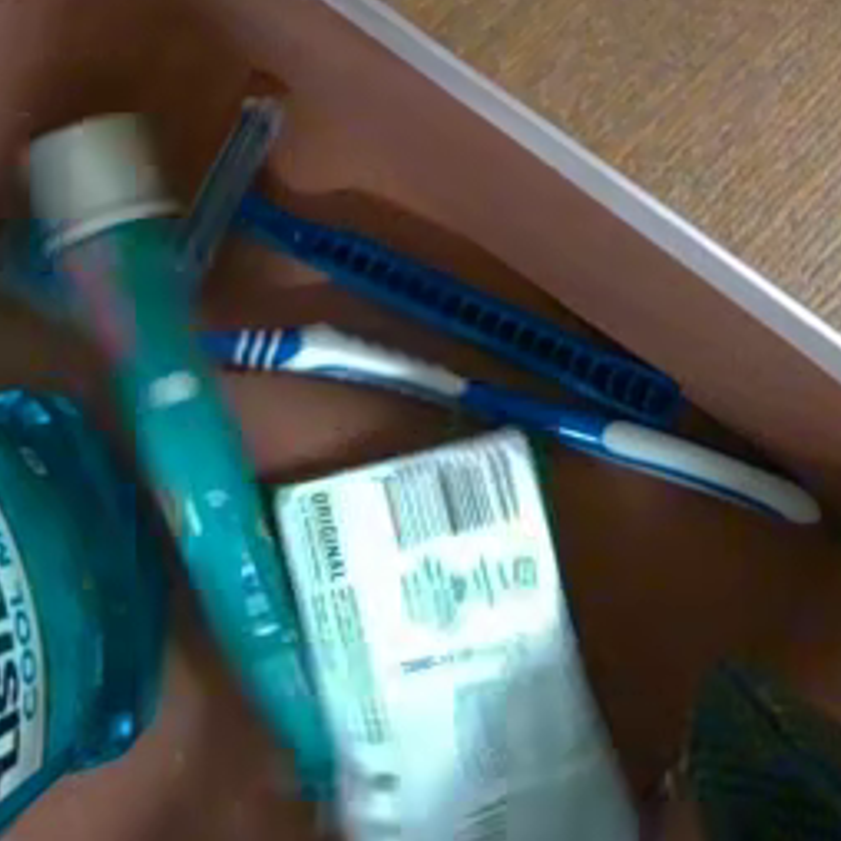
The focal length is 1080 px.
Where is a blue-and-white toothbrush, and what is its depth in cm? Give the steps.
Location: (306, 352)
Edges: (225, 331), (809, 493)
Size in pixels = √((809 - 225)² + (493 - 331)²) = 606 px
Actual size ≈ 13.2 cm
Depth = focal length · actual size / size in pixels = 1080 · 13.2 / 606 = 23.5 cm
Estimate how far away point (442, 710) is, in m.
0.207
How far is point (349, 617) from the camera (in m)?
0.211
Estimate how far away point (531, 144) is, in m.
0.159
